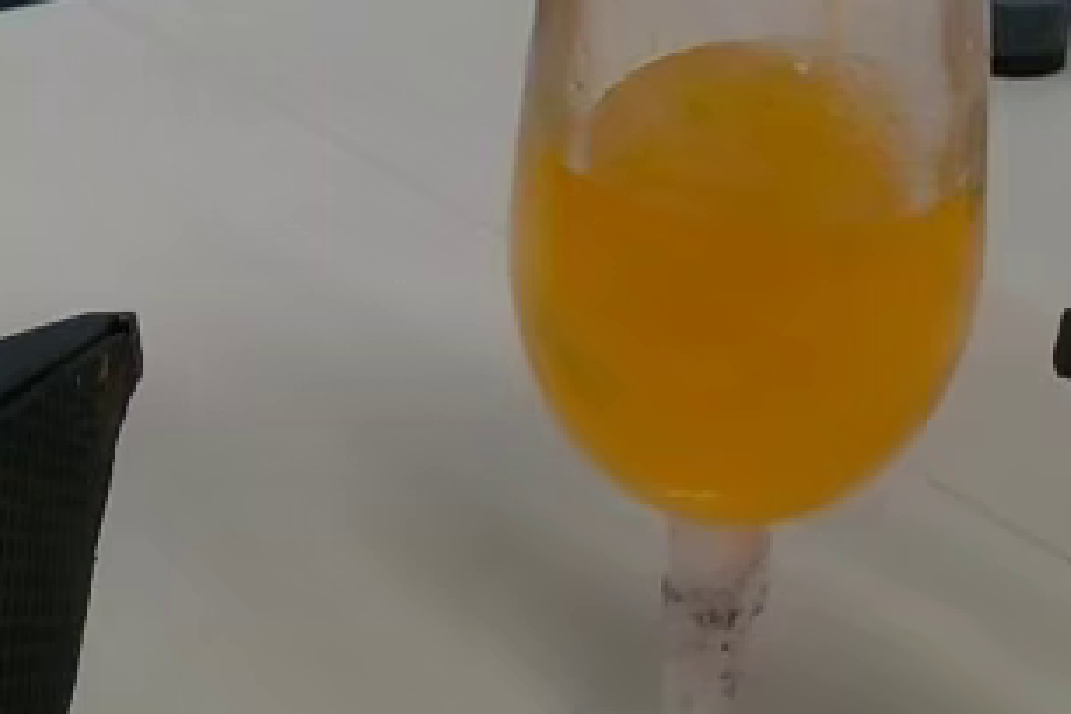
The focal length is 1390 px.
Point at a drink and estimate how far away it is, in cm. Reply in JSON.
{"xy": [747, 274], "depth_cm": 17.7}
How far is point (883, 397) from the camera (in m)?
0.187
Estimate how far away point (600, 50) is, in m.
0.182
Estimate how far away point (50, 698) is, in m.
0.082
